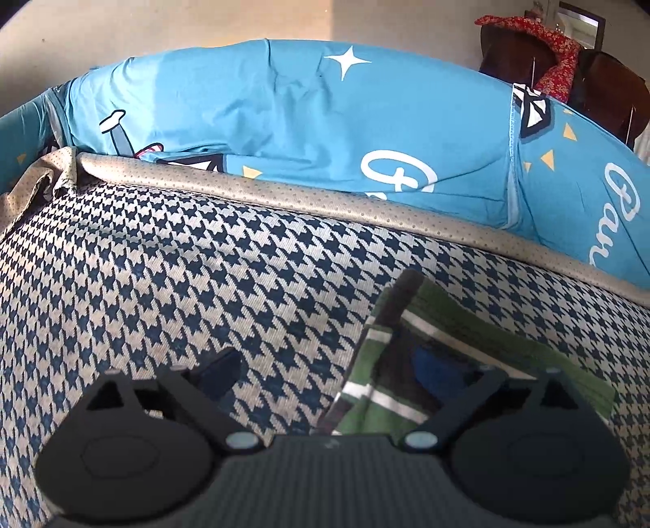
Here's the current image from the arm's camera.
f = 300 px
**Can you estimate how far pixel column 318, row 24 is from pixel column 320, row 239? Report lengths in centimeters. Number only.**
81.2

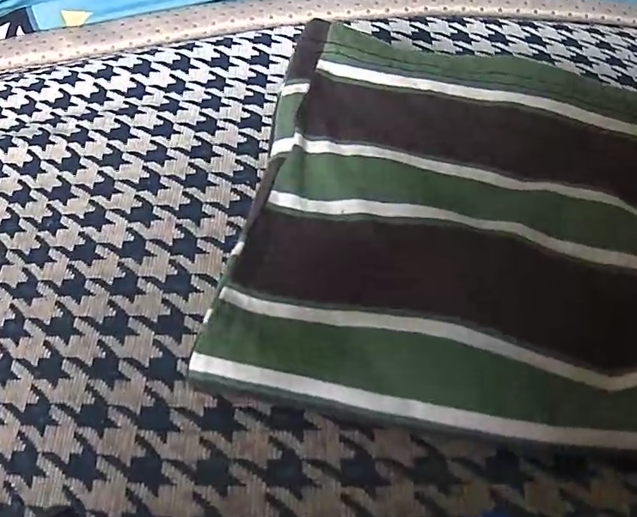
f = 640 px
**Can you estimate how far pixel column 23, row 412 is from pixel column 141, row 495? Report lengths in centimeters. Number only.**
6.4

